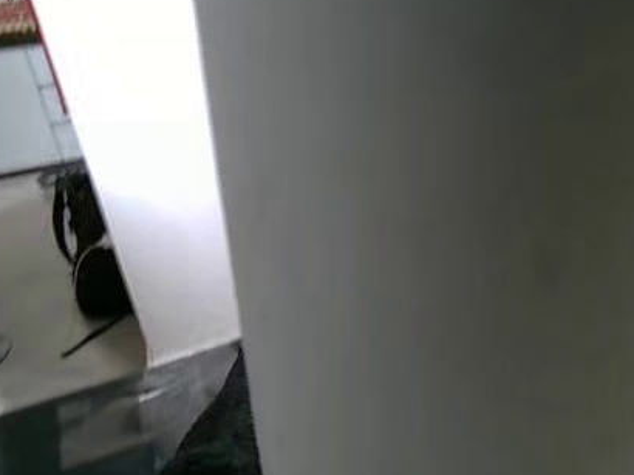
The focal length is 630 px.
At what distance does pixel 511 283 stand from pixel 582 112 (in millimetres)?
14

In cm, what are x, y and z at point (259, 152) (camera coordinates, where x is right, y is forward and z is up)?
(-0.5, 5.5, 0.7)

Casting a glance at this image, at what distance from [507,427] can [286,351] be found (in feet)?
0.071

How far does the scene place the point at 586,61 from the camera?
4.2cm

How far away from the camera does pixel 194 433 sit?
0.073 meters

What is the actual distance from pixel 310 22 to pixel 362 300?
2.2 cm

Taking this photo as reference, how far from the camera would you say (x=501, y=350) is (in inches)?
1.98

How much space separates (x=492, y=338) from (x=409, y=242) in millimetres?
11

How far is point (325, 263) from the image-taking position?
5.4 centimetres

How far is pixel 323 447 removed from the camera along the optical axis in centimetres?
6.1

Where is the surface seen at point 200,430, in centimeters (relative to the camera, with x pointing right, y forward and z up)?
(-1.3, 7.3, -2.2)

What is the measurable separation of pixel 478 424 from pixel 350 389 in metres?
0.012

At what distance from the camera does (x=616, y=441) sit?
2.03 inches

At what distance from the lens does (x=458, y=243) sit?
1.90 inches

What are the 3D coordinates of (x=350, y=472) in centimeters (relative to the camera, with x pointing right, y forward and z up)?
(0.3, 6.0, -2.3)

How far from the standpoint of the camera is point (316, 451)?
0.203 feet

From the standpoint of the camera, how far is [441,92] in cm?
4.5

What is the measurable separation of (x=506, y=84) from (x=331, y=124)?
0.014 meters
